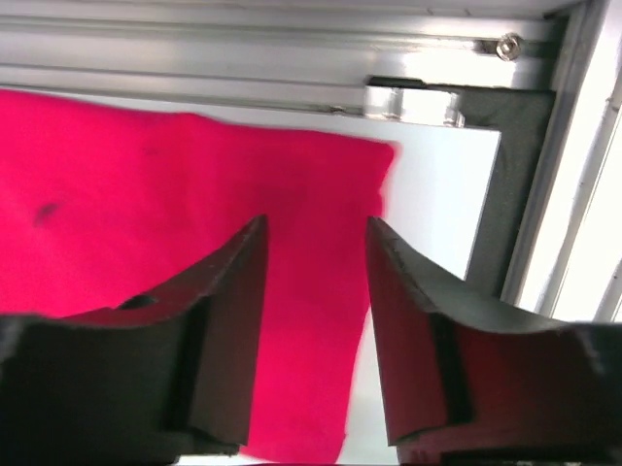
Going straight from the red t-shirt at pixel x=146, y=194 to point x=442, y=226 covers 179 millimeters.
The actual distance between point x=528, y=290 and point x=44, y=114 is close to 302 millimeters.
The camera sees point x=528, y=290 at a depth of 210 millimeters.
